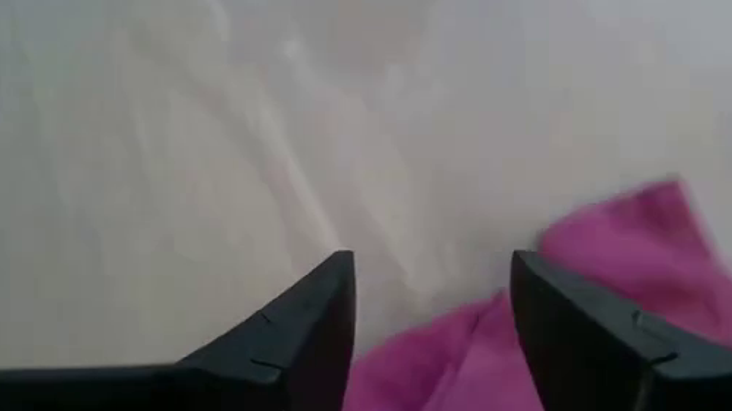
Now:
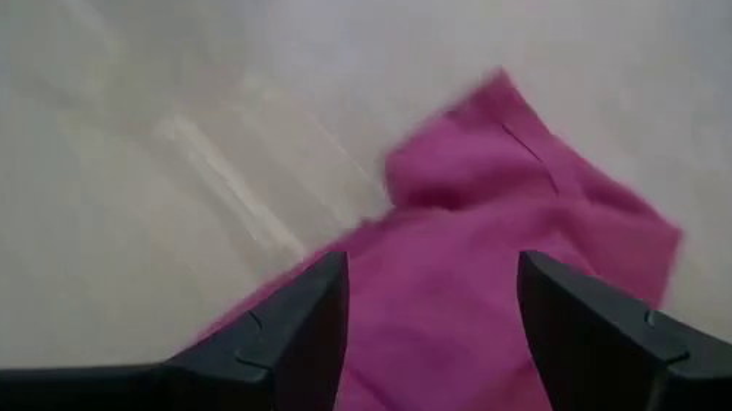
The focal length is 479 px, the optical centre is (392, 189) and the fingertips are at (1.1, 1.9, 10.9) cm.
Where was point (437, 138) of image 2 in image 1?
[588, 229]
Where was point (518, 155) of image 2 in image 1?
[673, 268]
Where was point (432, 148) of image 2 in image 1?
[582, 239]
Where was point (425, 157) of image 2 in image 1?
[573, 246]
